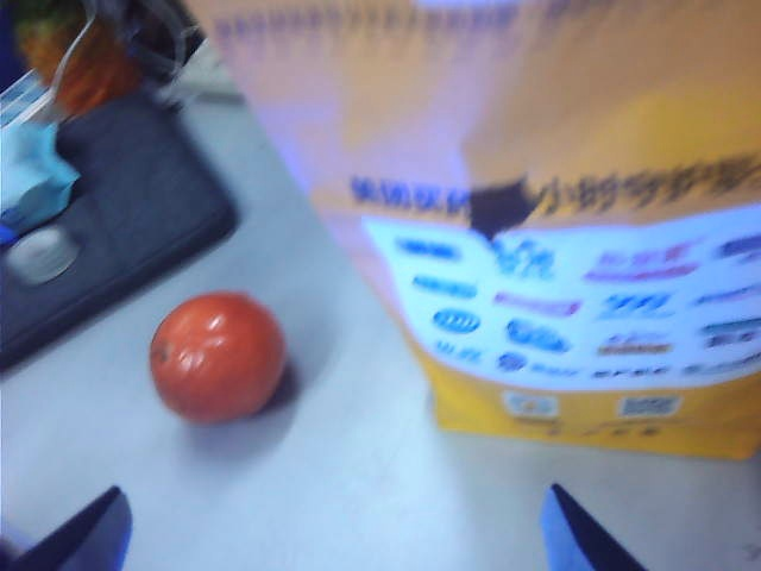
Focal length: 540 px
From this photo, how wide is the orange? [cm] Roughly is fine. About 7 cm.
From where this photo was taken, how far away is the orange? [cm] Roughly is fine. About 29 cm.
